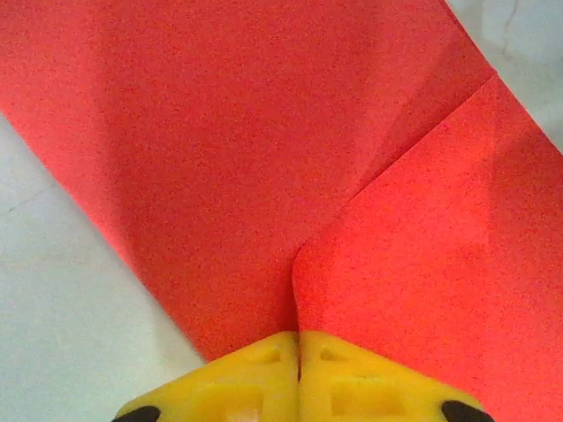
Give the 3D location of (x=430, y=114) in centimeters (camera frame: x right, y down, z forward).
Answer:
(3.7, -2.4, 11.0)

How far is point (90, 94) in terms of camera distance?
86 millimetres

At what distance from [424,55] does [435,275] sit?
5.4 cm

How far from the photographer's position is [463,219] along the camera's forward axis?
0.363 feet

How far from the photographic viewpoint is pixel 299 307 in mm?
97

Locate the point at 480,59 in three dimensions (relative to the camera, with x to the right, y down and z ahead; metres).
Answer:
(0.052, -0.040, 0.115)

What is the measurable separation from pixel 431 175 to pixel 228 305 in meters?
0.057

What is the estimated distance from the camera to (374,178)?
10.4 cm

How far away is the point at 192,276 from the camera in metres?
0.091

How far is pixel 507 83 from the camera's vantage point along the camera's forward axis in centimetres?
11.8

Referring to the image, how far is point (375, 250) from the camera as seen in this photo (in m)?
0.103

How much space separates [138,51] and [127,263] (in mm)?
42

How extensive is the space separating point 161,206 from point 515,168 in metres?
0.090

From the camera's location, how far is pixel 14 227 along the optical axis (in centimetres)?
8.2

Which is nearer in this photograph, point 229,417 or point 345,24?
point 229,417

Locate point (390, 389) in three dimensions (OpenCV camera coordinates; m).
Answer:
(0.017, 0.028, 0.071)

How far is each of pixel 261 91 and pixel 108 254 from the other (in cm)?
4.5

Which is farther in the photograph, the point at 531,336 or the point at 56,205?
the point at 531,336

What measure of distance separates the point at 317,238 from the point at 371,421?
0.143ft

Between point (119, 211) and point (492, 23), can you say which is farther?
point (492, 23)

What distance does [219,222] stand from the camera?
0.092 metres
